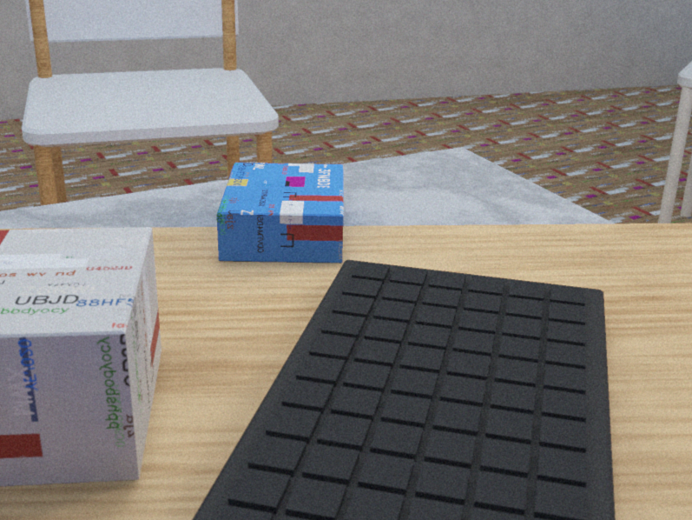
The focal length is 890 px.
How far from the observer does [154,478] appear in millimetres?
316

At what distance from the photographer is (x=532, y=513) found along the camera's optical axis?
282 millimetres

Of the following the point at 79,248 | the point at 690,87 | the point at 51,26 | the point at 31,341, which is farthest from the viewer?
the point at 690,87

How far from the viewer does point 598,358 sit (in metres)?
0.37

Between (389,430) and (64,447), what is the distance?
11.3 cm

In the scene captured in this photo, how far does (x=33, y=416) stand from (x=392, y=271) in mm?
200

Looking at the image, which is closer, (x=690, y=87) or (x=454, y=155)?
(x=454, y=155)

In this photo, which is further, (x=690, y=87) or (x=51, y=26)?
(x=690, y=87)

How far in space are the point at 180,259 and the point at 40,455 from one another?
193mm

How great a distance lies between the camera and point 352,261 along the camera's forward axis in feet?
1.49

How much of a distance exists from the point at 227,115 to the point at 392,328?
1.25 meters

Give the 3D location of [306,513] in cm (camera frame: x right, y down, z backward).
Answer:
(-1.2, 7.9, -27.6)

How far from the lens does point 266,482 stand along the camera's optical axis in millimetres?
289

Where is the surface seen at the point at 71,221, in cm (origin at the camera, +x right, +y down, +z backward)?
(-16.5, -2.3, -53.4)

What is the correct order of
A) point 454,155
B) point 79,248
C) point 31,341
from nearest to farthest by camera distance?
point 31,341
point 79,248
point 454,155

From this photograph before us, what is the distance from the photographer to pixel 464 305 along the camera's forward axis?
406 mm

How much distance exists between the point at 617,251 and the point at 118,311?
1.022ft

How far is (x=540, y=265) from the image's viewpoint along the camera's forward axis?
0.49 meters

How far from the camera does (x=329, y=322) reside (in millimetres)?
389

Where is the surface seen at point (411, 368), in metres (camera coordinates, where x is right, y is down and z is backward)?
(0.026, 0.044, -0.357)

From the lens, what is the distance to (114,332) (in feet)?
0.95

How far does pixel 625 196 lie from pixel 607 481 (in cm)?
240.1
